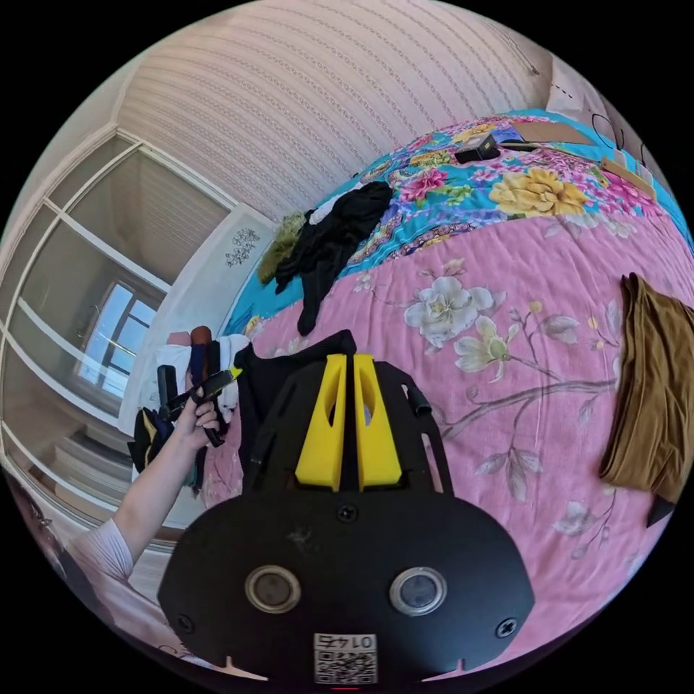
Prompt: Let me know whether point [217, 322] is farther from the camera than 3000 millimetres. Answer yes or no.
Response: No.

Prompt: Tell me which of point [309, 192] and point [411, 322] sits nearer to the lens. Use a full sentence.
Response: In this photo, of point [309, 192] and point [411, 322], the one closer to the camera is point [411, 322].

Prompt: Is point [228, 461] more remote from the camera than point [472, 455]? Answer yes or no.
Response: Yes.

